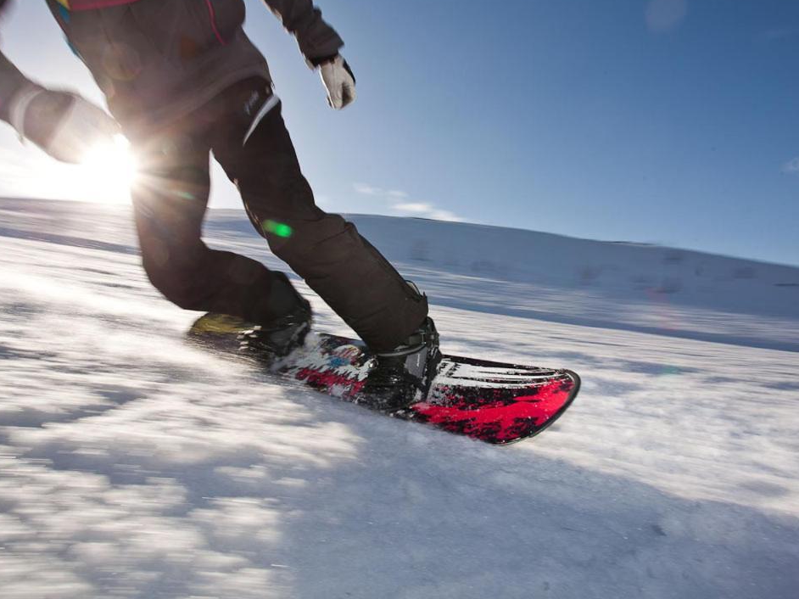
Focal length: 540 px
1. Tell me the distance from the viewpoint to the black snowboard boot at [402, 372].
Close to 59.9 in.
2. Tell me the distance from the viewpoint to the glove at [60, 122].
Close to 45.0 in.
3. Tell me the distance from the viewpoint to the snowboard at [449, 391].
Close to 58.9 in.
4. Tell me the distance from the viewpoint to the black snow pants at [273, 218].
Close to 60.4 in.
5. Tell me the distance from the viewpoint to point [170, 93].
Close to 56.6 in.
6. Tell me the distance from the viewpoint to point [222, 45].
Close to 59.4 in.
